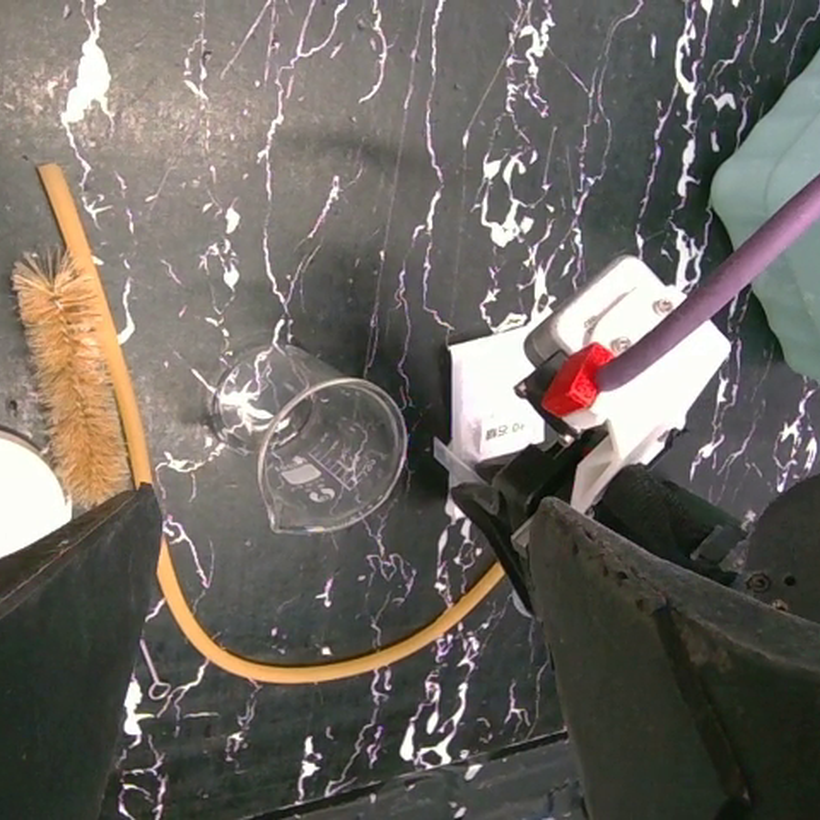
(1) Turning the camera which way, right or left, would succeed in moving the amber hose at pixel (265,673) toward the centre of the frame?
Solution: Left.
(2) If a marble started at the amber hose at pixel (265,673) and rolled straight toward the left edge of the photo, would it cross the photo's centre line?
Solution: No.
